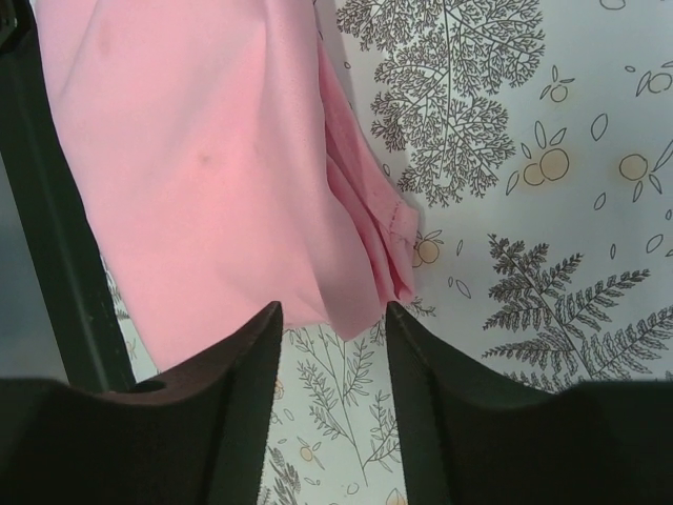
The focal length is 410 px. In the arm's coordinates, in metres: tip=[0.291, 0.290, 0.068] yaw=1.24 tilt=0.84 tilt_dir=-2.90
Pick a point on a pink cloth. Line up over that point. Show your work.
Pink cloth: pixel (237, 194)
Going straight down, the gripper lands at: (373, 289)
Error right in the image ~ -0.070 m
Error up in the image ~ 0.038 m
Image right, in the arm's axes = (cos(yaw), sin(yaw)) = (cos(1.24), sin(1.24)) = (0.325, 0.946)
Image up, in the arm's axes = (-sin(yaw), cos(yaw)) = (-0.946, 0.325)
Move = error right * image right + error up * image up = -0.070 * (0.325, 0.946) + 0.038 * (-0.946, 0.325) = (-0.059, -0.054) m
Goal = tip + move = (0.291, 0.290) + (-0.059, -0.054) = (0.232, 0.236) m
Distance to move = sqrt((-0.059)**2 + (-0.054)**2) = 0.080 m
Already lined up (within 0.02 m)? 0.080 >= 0.02, so no
